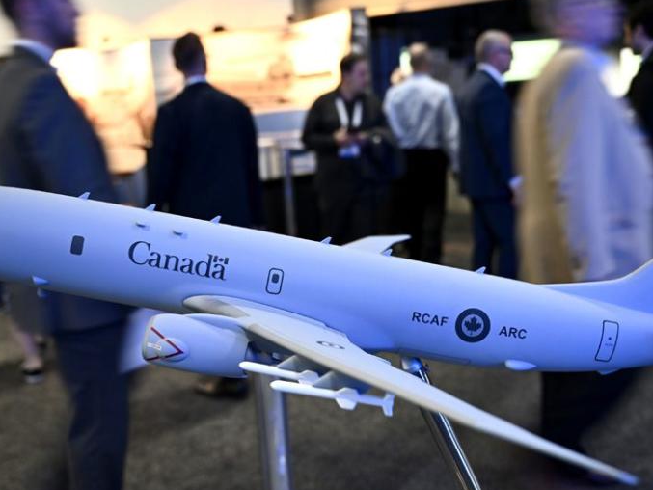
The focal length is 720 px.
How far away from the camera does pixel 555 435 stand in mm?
2686

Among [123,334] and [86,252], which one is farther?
[123,334]

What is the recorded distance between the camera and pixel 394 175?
177 inches

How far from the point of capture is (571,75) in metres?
2.06

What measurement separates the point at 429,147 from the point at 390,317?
4005mm

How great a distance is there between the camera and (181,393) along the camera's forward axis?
3.94m

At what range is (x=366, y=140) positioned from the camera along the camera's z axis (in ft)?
14.4

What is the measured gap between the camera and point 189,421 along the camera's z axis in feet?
11.7

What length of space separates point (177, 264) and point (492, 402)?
8.98ft

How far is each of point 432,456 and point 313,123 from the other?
2.28m

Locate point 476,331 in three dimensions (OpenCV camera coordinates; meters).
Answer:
(0.25, 0.15, 1.23)

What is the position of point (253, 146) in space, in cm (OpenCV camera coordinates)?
(-31, -42, 306)

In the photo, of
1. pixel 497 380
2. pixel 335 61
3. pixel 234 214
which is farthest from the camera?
pixel 335 61

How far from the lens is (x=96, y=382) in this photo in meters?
2.11

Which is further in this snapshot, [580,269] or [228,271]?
[580,269]

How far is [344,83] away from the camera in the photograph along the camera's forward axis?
14.8 feet

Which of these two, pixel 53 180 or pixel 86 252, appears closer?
pixel 86 252

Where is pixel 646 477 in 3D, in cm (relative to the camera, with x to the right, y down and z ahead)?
(128, 93, 291)

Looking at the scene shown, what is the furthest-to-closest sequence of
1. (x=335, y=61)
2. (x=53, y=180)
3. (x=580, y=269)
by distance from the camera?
1. (x=335, y=61)
2. (x=580, y=269)
3. (x=53, y=180)

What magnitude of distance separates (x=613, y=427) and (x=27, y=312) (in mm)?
2651

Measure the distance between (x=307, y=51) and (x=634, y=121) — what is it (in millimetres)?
4524

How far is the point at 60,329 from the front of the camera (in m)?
1.98

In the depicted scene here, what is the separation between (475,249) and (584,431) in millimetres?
792
